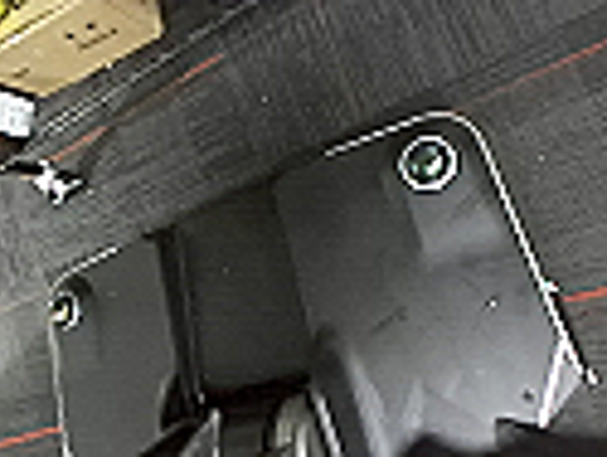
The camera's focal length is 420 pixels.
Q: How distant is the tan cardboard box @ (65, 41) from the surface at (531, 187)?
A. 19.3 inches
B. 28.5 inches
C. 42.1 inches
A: B
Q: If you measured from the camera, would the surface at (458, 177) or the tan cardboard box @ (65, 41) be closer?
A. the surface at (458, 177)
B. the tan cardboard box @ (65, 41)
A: A
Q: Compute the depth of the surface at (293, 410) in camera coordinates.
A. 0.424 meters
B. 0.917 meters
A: A
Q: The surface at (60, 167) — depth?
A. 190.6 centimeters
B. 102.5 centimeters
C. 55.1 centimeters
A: B
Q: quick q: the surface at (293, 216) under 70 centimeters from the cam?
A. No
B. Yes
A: B
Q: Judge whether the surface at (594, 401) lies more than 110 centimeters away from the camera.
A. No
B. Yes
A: A
